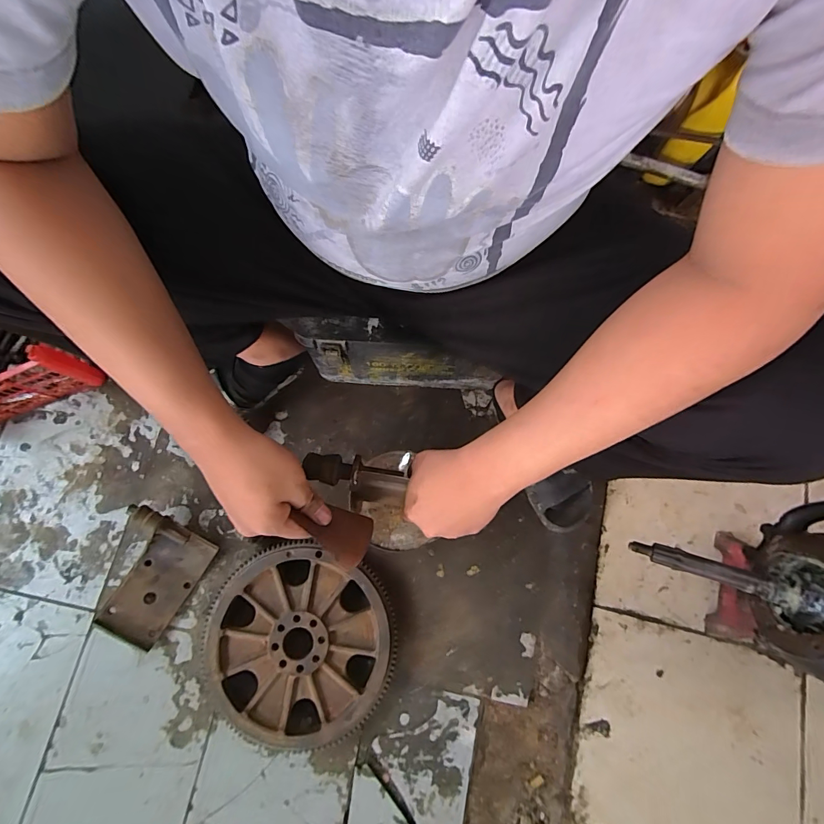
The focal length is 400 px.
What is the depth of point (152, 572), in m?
0.668
